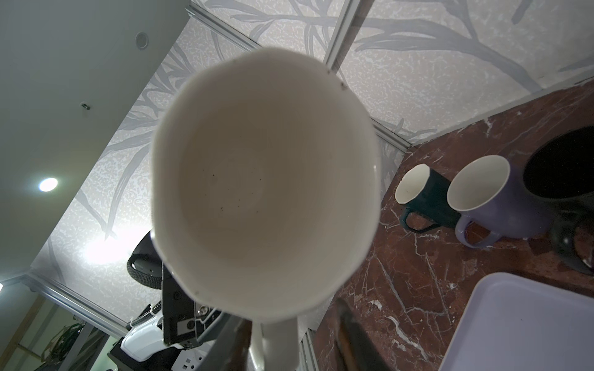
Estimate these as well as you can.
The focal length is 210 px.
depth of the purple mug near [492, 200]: 27.0 centimetres
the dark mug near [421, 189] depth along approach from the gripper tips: 26.8 centimetres
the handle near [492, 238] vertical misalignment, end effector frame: down 11.2 centimetres
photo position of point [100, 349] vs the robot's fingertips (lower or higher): lower
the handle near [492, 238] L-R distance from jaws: right 29.5 centimetres
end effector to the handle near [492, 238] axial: 18.2 centimetres
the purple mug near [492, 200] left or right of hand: right
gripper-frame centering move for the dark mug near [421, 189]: right 23.1 centimetres, down 8.2 centimetres
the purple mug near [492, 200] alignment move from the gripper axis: right 26.0 centimetres, down 4.7 centimetres
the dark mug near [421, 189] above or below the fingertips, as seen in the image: above
